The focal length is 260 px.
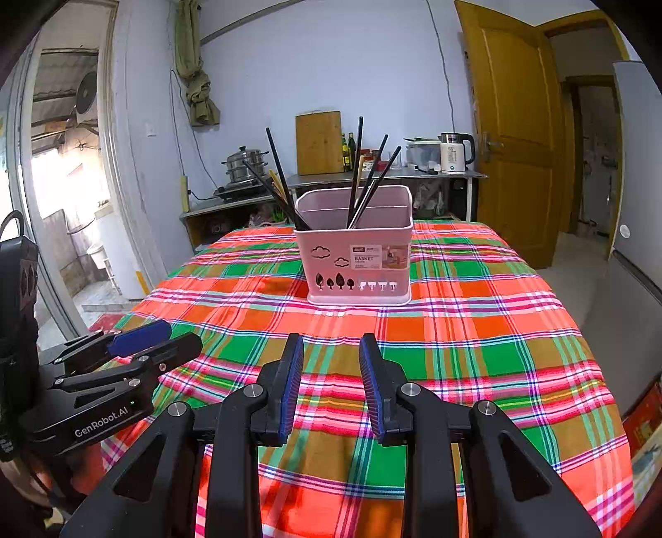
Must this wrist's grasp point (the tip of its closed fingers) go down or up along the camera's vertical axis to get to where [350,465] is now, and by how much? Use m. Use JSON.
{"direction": "down", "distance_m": 0.110}

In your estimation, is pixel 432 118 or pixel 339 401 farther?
pixel 432 118

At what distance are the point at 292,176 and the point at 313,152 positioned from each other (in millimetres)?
222

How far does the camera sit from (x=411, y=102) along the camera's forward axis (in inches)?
54.32

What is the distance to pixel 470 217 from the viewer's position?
51.77 inches

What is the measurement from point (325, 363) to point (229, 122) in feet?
6.255

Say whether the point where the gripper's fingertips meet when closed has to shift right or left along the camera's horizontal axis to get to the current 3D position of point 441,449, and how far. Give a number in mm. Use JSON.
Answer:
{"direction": "right", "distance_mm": 28}

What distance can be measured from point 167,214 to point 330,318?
1403 millimetres

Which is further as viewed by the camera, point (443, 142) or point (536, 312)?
point (443, 142)

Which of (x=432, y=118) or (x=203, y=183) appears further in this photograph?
(x=203, y=183)

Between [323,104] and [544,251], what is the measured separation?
198.6 centimetres

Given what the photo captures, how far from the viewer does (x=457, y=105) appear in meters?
1.336

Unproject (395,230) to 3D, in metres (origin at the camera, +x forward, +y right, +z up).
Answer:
(0.281, 0.076, 0.054)

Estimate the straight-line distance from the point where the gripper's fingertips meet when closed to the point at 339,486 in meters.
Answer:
0.121

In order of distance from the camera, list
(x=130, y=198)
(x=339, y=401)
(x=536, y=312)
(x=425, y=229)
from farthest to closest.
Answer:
1. (x=130, y=198)
2. (x=425, y=229)
3. (x=536, y=312)
4. (x=339, y=401)

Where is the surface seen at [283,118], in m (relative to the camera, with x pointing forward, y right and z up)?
(1.510, -0.321, 1.116)

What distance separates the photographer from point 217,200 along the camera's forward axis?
4.851 ft

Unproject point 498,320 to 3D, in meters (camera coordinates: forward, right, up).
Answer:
(0.261, 0.209, -0.052)

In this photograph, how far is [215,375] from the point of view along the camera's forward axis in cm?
25.6

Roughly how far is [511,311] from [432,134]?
167.3 cm

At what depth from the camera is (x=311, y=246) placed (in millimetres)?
317

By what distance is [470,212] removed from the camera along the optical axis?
1.298 meters

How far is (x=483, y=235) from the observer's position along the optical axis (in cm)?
48.9

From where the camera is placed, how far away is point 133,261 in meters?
1.224

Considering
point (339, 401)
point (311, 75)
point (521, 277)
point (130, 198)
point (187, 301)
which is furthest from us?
point (311, 75)

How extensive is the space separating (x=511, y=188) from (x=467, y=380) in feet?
5.385

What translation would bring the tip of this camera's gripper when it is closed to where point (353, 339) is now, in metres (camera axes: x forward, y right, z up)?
(0.157, 0.027, -0.034)
